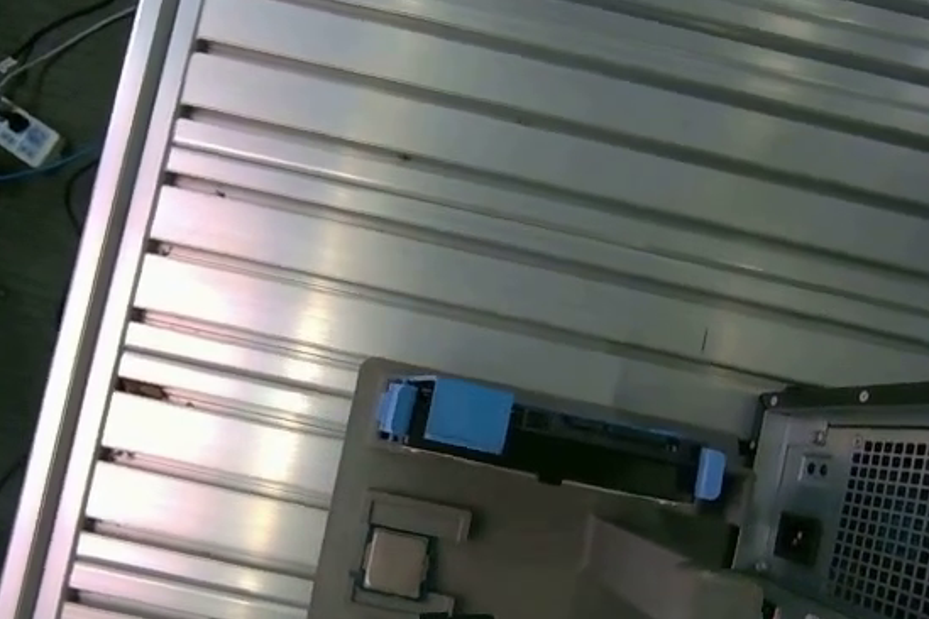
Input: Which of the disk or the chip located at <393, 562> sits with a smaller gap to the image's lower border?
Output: the chip
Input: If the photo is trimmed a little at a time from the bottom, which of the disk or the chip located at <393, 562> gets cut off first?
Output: the chip
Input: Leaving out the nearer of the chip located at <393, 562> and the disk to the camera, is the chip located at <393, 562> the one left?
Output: yes
